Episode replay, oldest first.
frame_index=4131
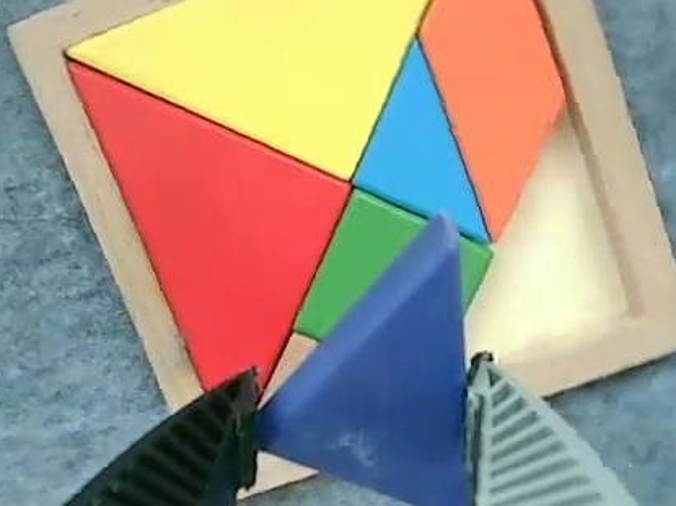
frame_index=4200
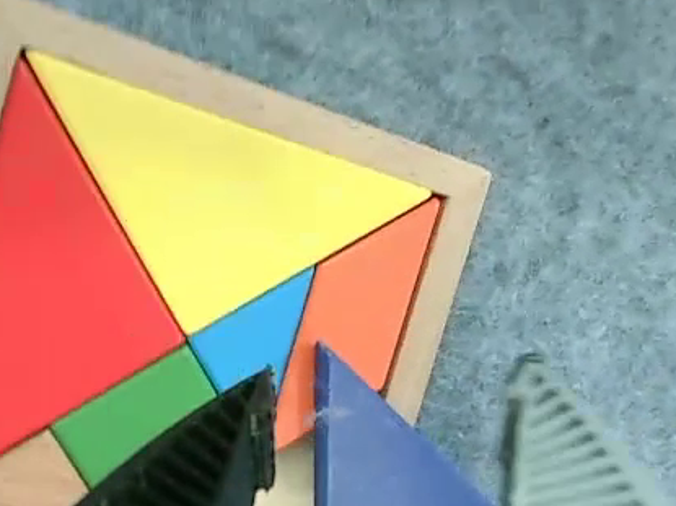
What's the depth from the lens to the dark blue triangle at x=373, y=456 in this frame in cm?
17.9 cm
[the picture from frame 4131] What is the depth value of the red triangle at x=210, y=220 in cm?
16.6 cm
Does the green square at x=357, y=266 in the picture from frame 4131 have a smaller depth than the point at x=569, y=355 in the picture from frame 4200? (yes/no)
yes
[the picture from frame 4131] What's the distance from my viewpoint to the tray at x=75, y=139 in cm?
16.5 cm
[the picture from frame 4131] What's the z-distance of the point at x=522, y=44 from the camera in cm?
16.3 cm
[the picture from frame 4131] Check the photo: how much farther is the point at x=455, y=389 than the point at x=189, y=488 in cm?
2.2 cm
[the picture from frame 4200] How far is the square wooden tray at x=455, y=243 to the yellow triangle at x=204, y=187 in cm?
6.4 cm
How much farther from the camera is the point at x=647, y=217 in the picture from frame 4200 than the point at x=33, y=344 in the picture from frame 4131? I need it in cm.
3.0 cm
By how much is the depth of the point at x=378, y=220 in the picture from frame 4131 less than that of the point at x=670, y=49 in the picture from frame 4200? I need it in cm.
3.8 cm
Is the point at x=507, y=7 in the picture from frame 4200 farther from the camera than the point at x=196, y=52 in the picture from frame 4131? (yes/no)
yes
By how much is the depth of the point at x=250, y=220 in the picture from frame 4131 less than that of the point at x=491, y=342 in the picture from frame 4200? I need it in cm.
3.3 cm
